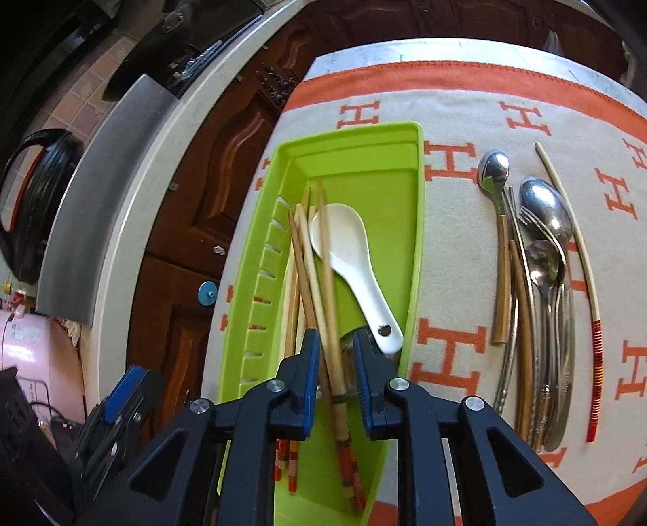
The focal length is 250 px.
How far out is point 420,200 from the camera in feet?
0.41

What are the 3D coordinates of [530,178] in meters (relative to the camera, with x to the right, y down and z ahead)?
(0.157, -0.080, 0.141)

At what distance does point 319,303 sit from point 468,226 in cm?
12.0

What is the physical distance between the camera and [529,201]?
0.13 meters

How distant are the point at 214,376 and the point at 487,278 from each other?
25.3 cm

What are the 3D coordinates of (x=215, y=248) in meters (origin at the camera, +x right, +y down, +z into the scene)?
(-0.184, -0.045, 0.351)

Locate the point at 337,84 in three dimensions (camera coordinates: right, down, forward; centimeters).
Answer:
(0.4, -25.6, 25.6)

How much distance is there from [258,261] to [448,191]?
0.15 meters

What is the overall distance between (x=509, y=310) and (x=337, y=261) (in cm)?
12.3

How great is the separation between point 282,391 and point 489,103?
292 millimetres

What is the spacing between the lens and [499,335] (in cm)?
12.6

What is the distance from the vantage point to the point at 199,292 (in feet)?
1.07

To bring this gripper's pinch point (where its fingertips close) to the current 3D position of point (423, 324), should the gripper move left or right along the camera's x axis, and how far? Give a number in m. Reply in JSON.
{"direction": "right", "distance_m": 0.057}

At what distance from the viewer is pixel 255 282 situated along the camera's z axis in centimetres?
17.6

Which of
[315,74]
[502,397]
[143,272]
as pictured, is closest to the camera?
[502,397]

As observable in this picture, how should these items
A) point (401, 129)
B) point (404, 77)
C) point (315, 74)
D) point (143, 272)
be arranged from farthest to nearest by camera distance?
1. point (315, 74)
2. point (143, 272)
3. point (404, 77)
4. point (401, 129)

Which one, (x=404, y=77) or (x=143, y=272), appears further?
(x=143, y=272)

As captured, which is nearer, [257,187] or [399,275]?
[399,275]

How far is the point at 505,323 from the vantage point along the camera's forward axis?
126 millimetres

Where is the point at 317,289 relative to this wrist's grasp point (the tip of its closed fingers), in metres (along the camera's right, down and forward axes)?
(-0.013, -0.028, 0.046)

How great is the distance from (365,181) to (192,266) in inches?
10.56

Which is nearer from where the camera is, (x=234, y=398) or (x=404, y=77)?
(x=234, y=398)

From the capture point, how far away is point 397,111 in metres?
0.21

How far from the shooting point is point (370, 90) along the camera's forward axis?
0.23 m

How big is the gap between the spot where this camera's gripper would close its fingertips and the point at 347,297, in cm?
5.3

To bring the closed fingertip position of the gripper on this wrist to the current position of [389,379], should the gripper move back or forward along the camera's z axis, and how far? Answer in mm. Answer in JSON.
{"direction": "back", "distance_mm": 45}

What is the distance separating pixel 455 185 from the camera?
0.17m
